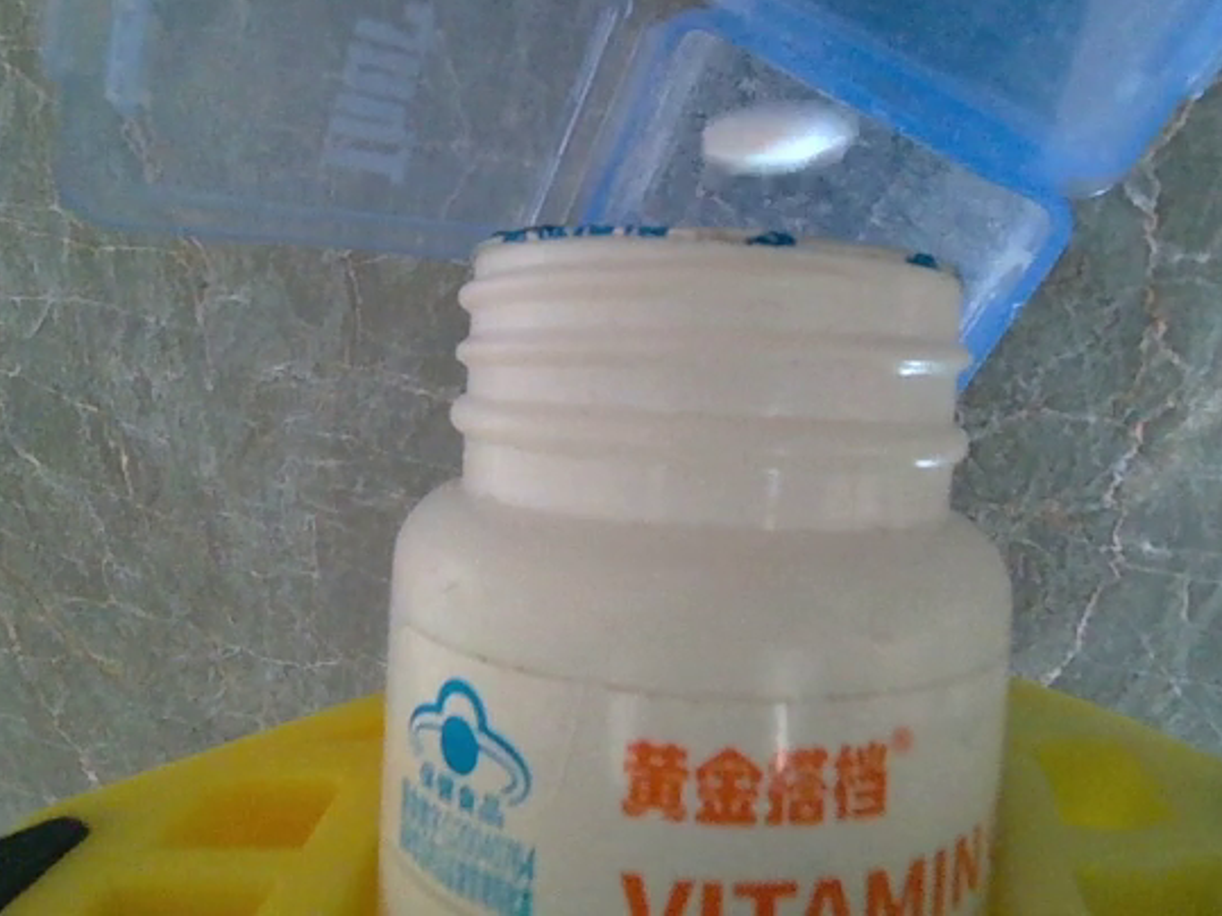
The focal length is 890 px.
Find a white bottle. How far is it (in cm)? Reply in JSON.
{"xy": [701, 615], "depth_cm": 5.7}
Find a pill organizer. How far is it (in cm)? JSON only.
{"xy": [302, 53], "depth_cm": 6.1}
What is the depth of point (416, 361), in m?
0.122
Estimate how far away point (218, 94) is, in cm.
5.9
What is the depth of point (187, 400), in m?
0.135
